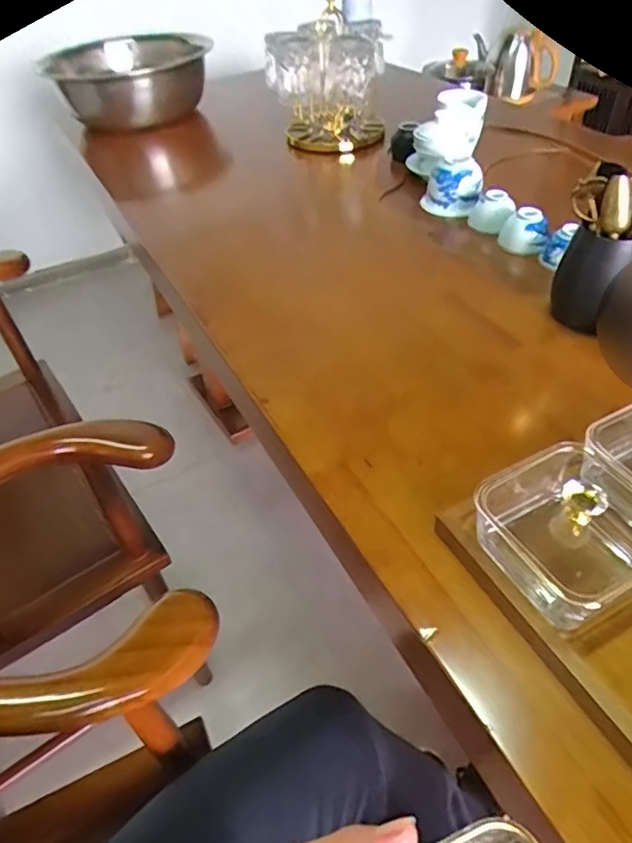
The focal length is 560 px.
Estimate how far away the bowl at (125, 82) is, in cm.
122.5
